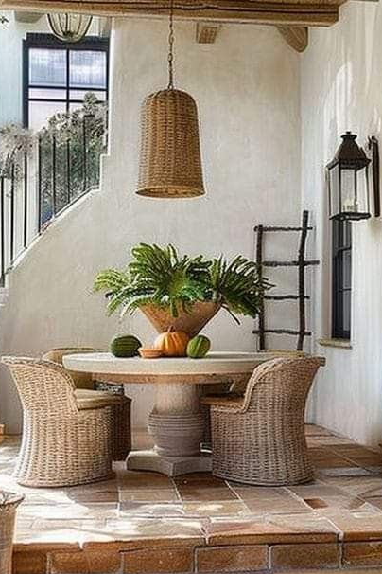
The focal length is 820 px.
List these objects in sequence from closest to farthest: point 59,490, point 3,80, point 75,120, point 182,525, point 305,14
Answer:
1. point 182,525
2. point 59,490
3. point 305,14
4. point 75,120
5. point 3,80

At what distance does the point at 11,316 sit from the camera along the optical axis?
643 cm

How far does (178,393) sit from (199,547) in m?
1.63

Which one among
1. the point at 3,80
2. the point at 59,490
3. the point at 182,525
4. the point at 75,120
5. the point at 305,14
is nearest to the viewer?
the point at 182,525

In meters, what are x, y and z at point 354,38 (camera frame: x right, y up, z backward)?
(1.14, 1.73, -5.72)

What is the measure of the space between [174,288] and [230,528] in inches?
65.8

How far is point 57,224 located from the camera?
6616 millimetres

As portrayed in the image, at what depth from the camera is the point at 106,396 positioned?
4.53 metres

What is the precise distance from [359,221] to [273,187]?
1.56 meters

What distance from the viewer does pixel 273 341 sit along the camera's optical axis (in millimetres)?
6863

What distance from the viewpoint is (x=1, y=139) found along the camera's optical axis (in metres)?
9.38

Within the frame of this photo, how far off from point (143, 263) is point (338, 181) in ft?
4.64

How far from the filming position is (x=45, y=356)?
525 centimetres

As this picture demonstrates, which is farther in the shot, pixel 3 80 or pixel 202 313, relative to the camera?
pixel 3 80

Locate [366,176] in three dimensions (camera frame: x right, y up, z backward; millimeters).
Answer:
(1107, 694, -5160)

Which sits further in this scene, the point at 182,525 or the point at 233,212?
the point at 233,212

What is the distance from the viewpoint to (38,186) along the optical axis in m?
7.34

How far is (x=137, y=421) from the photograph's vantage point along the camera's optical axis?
6.61 meters

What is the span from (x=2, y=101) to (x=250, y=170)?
3.93 m

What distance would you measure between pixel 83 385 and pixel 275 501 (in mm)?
1870

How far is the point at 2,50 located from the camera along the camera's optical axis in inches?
379

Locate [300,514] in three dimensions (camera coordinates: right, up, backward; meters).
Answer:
(0.46, -0.97, -3.45)

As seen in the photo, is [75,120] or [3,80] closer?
[75,120]
